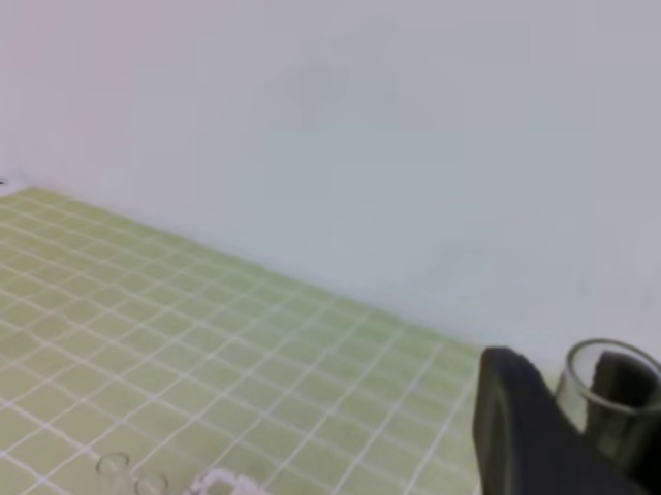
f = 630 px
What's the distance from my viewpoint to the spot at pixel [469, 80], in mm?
588
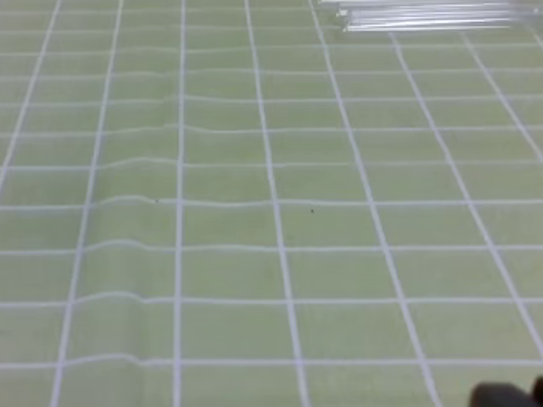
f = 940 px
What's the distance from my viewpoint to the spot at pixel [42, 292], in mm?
390
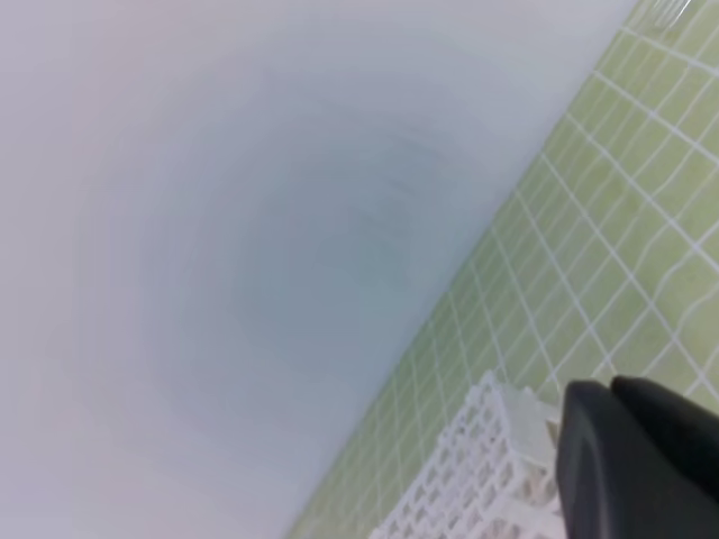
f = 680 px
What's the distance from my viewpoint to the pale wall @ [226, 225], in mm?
800
